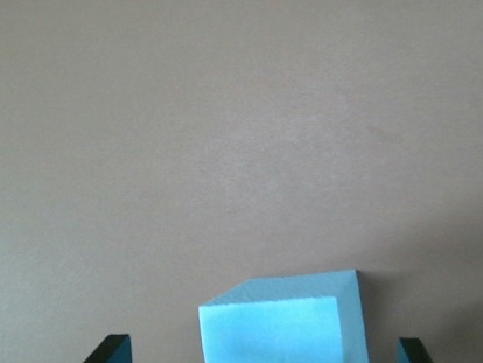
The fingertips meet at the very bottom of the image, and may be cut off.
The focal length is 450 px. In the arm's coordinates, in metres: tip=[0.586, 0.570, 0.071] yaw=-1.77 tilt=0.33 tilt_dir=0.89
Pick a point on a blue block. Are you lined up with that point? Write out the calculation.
Blue block: pixel (284, 339)
Where the gripper would land: (274, 341)
Error right in the image ≈ 0.004 m
Error up in the image ≈ 0.002 m
Image right, in the arm's axes = (cos(yaw), sin(yaw)) = (cos(-1.77), sin(-1.77)) = (-0.198, -0.980)
Image up, in the arm's axes = (-sin(yaw), cos(yaw)) = (0.980, -0.198)
Move = error right × image right + error up × image up = 0.004 × (-0.198, -0.980) + 0.002 × (0.980, -0.198) = (0.001, -0.004) m
Target = tip + move = (0.586, 0.570) + (0.001, -0.004) = (0.587, 0.566) m
Distance to move = √(0.001² + (-0.004)²) = 0.004 m
Lined up (within 0.02 m)? 0.004 < 0.02, so yes
